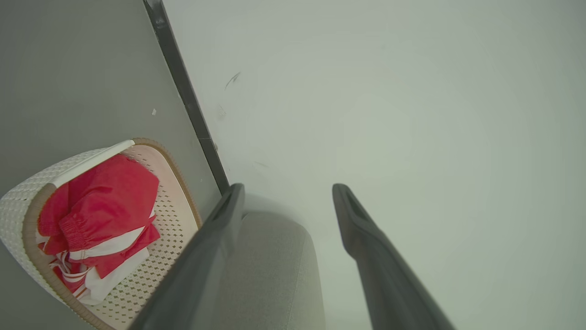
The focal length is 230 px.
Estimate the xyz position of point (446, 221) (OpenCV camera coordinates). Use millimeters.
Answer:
(449, 177, 645)

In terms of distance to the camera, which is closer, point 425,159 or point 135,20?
point 135,20

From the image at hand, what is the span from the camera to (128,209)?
34.1 centimetres

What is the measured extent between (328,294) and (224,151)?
2.710ft

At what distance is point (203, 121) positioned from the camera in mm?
645

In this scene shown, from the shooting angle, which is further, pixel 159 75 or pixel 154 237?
pixel 159 75

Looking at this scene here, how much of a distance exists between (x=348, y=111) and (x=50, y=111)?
550mm

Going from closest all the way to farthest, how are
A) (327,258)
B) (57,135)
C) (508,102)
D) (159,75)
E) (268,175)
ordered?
(57,135) → (508,102) → (159,75) → (268,175) → (327,258)

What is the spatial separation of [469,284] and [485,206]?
37.7cm

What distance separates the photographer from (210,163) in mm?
728

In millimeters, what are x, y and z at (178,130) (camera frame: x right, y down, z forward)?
(-304, -79, 598)

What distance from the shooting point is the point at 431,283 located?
0.806m

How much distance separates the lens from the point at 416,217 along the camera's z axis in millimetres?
665

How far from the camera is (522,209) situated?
562mm

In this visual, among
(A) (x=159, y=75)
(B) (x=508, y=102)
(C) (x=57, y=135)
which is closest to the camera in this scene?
(C) (x=57, y=135)

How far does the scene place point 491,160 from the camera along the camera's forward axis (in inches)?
20.39

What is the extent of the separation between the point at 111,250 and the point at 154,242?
134mm

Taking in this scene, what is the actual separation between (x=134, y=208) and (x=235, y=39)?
0.398 meters

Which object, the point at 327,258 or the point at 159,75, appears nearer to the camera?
the point at 159,75

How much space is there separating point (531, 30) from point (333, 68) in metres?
0.358

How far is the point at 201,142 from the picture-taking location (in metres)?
0.684

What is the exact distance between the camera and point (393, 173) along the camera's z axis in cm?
60.5

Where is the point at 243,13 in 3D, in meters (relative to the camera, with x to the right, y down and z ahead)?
(-0.103, -0.310, 0.466)
